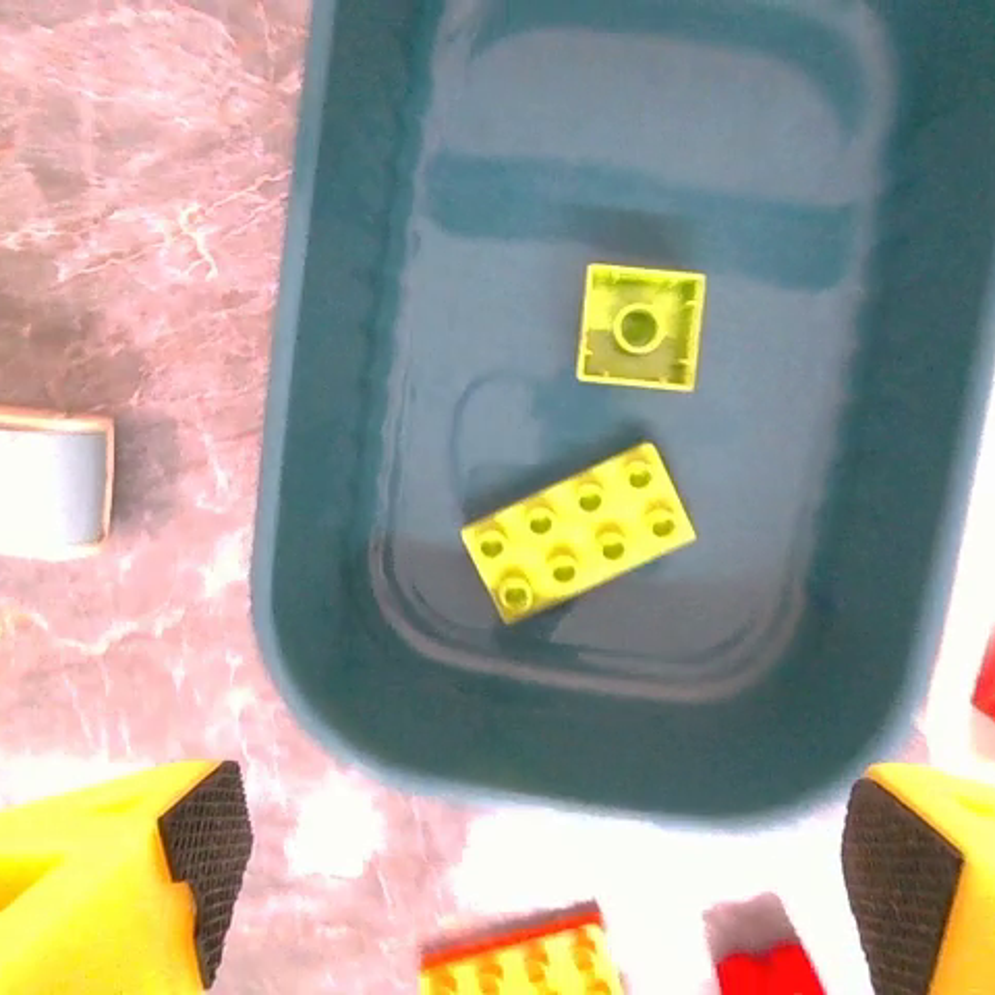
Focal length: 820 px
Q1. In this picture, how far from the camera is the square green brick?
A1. Depth: 22.8 cm.

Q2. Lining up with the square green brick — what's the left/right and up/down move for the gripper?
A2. The offset is 2.6 cm to the right and 1.4 cm up.

